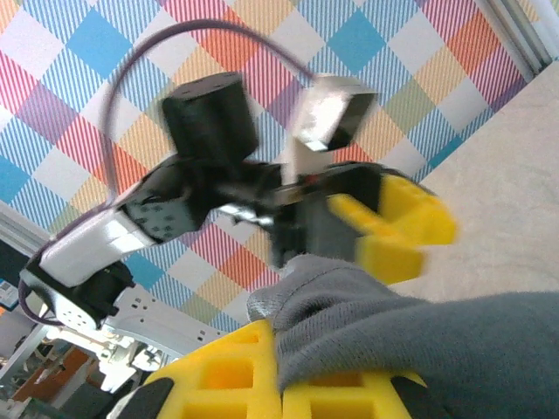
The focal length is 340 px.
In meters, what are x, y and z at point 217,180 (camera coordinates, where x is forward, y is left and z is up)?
(0.278, 0.051, 0.023)

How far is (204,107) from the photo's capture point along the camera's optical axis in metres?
0.234

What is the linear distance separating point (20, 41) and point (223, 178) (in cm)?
61.4

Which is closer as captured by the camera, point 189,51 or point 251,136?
point 251,136

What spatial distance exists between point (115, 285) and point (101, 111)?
387 millimetres

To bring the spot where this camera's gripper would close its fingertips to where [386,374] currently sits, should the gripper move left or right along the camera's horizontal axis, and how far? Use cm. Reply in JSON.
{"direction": "right", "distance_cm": 1.9}

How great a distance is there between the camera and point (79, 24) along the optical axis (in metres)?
0.613

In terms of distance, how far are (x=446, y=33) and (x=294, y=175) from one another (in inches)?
24.73

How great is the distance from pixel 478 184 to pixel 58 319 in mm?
663

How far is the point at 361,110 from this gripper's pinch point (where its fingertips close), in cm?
15.9

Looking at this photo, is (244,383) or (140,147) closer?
(244,383)

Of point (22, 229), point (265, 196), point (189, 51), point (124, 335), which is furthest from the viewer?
point (22, 229)

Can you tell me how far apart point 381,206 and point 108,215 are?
23.8cm

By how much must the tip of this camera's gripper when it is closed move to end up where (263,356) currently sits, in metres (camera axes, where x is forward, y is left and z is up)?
(-0.022, 0.005, 0.005)

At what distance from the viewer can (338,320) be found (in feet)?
0.246

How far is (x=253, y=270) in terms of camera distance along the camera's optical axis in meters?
0.829

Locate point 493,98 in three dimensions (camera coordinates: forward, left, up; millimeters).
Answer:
(726, -458, 238)

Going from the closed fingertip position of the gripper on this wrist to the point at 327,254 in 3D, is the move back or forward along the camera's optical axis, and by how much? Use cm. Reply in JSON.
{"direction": "forward", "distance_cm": 9.2}

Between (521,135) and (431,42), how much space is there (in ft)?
0.833

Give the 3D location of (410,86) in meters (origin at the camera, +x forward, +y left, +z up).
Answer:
(0.702, -0.267, 0.253)

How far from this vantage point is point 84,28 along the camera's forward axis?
24.26 inches

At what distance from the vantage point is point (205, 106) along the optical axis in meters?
0.234

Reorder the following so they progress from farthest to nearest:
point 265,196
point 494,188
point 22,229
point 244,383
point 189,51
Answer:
point 22,229 → point 189,51 → point 494,188 → point 265,196 → point 244,383

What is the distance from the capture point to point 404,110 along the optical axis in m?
0.719

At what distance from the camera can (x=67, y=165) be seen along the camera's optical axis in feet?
2.307

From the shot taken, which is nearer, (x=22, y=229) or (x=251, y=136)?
(x=251, y=136)

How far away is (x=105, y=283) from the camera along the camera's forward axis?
445mm
